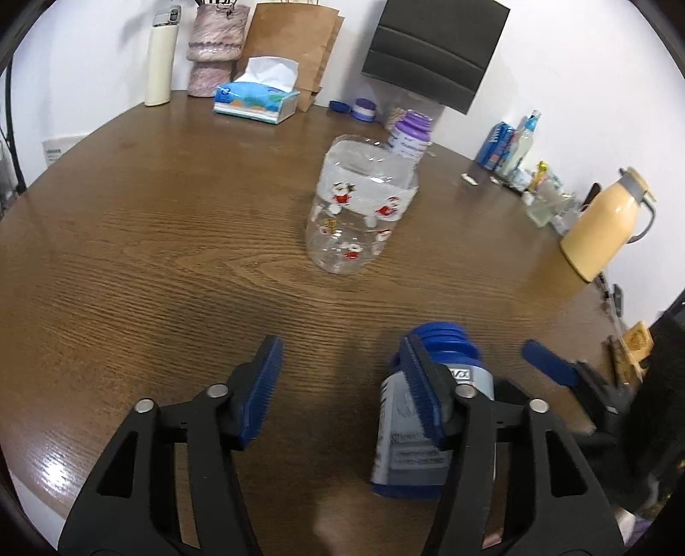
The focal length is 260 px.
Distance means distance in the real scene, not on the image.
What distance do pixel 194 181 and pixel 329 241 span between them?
0.18 m

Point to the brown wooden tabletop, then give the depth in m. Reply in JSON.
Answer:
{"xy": [150, 240], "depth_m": 0.177}

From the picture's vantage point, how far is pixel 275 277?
193 mm

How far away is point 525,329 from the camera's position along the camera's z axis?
9.61 inches

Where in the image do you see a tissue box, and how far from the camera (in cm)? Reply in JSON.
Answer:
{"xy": [257, 99], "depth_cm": 35.8}

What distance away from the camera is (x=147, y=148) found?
0.26 meters

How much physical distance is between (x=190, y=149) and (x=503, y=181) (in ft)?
2.53

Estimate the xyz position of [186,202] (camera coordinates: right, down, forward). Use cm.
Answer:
(-14.7, -6.7, 21.6)

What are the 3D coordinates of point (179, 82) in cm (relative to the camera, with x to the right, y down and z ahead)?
(-42.2, -50.0, 45.7)

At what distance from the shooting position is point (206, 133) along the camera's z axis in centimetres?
32.0

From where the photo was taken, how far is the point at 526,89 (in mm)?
485

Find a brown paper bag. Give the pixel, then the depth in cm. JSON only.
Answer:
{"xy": [296, 47], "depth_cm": 40.2}

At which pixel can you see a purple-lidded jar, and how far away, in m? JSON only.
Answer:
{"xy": [411, 137], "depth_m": 0.355}

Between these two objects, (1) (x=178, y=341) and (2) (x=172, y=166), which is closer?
(1) (x=178, y=341)

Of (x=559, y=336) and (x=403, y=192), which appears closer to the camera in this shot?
(x=403, y=192)

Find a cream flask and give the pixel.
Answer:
(604,227)

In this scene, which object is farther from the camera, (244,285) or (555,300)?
(555,300)

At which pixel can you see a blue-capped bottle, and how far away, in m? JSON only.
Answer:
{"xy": [406, 435], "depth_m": 0.096}

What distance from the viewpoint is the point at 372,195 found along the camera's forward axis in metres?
0.15

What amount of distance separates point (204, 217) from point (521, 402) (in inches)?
10.80

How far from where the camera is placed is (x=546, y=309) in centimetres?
28.8

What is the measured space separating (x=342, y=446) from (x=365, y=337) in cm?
7.8

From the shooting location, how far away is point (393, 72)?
1.388 ft
